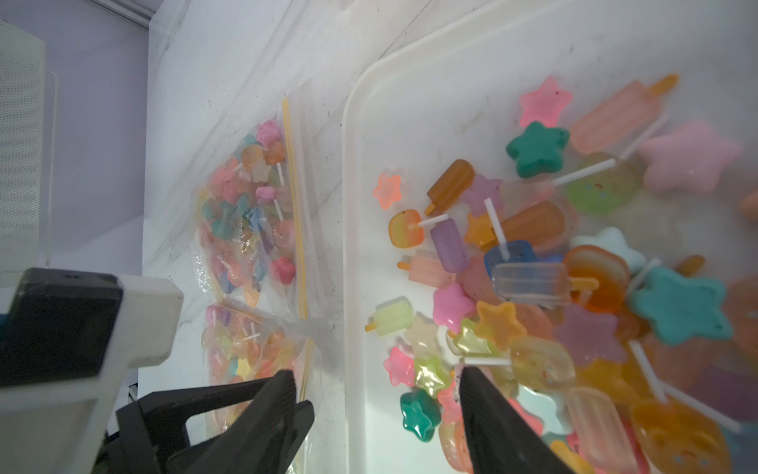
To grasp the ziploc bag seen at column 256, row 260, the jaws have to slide left.
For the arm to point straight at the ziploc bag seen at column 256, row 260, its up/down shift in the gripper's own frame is 5.2 centimetres down.
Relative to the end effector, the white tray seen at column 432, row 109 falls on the right.
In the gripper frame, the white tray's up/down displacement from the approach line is 7.7 centimetres up.
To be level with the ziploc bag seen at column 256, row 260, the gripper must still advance 15.6 centimetres.
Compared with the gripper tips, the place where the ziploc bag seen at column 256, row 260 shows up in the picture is higher.
